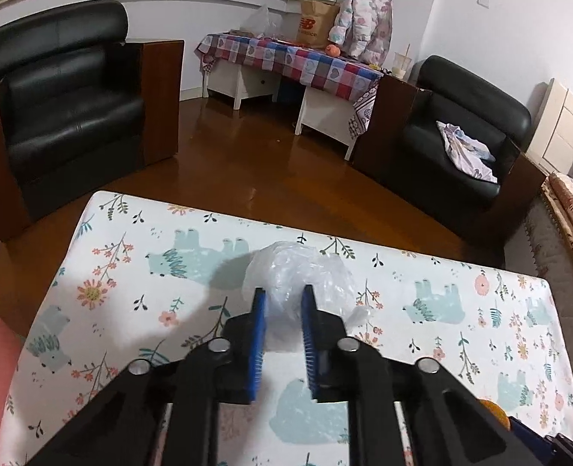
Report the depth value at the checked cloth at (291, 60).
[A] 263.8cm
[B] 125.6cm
B
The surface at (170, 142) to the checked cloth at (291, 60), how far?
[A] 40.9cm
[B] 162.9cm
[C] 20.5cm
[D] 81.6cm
D
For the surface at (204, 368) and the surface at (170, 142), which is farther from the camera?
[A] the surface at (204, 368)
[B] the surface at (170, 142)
B
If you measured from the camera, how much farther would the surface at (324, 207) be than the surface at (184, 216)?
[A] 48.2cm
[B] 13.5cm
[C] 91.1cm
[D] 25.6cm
C
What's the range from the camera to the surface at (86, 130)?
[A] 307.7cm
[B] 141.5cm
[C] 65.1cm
C
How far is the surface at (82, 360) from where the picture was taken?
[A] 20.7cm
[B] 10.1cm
B
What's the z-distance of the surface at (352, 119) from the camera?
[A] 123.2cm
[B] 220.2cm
A
